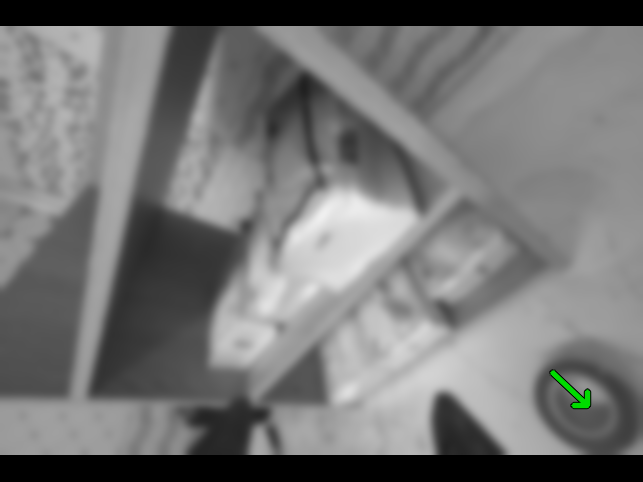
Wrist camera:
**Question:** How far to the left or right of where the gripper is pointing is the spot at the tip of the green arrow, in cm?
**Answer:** 19.0 centimetres right.

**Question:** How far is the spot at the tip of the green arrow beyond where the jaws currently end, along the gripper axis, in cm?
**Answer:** 7.4 centimetres.

